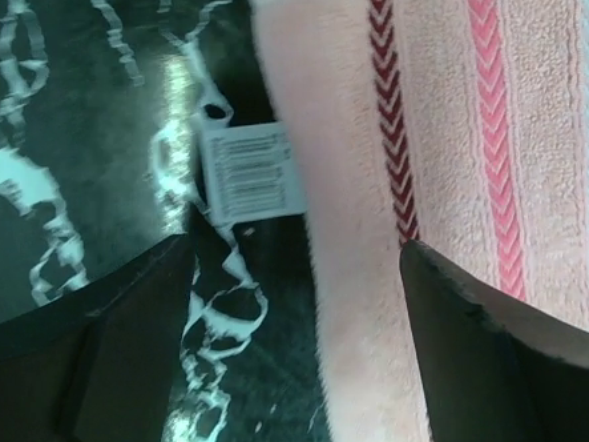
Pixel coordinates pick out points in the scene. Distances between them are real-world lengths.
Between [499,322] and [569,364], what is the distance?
0.077 feet

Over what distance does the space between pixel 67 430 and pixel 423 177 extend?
0.114 meters

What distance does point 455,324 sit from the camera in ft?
0.334

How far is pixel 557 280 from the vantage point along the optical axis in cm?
16.2

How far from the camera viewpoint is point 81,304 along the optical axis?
0.096m

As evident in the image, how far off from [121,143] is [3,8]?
0.048 meters

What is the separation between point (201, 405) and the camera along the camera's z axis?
18.2 centimetres

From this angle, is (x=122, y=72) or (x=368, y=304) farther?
(x=368, y=304)

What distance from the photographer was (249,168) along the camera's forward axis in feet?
0.505

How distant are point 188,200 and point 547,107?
0.109m

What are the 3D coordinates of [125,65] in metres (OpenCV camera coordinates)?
(-0.048, -0.044, 0.145)

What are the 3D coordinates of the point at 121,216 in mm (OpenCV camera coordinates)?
(-53, -2, 160)

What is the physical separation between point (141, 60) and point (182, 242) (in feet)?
0.174

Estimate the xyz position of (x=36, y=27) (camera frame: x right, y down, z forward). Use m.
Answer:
(-0.072, -0.054, 0.142)

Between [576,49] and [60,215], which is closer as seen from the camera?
[576,49]

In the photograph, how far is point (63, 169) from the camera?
0.156 m

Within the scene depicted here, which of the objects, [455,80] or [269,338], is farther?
[269,338]

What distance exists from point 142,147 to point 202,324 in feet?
0.197

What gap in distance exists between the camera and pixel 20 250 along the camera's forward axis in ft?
0.540

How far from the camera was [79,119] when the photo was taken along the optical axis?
0.494 ft

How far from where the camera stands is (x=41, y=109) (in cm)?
15.0
